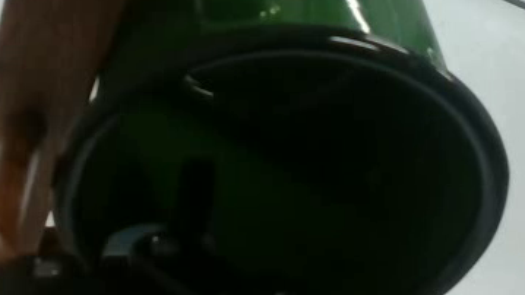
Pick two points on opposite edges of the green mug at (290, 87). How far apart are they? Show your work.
Real size ≈ 8.1 cm
Edges: (119, 24), (506, 167)
Size in pixels = sqrt((506 - 119)^2 + (167 - 24)^2) = 413 px
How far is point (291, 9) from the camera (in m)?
0.159
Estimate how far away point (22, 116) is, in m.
0.189
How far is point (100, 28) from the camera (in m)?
0.174
